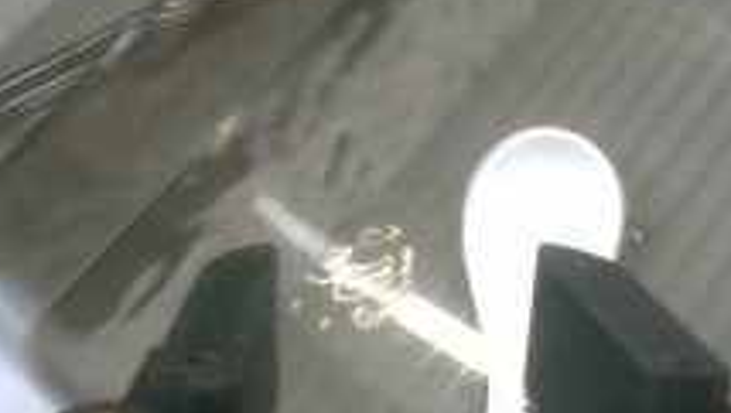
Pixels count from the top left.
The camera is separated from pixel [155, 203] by 26.4 cm.
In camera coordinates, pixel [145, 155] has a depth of 27.7 cm.
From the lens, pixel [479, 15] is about 27.1 cm away.
